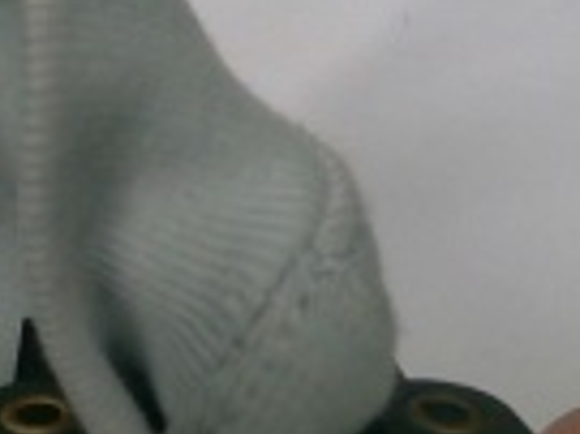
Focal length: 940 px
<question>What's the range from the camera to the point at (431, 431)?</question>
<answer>Estimated at 79 millimetres.</answer>
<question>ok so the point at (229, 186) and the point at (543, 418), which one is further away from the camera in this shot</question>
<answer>Farther: the point at (543, 418)</answer>
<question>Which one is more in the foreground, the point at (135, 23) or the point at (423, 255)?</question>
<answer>Pretty sure it's the point at (135, 23).</answer>
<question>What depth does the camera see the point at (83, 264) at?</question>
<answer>It's roughly 77 millimetres from the lens.</answer>
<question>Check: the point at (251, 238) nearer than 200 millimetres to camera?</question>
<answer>Yes</answer>
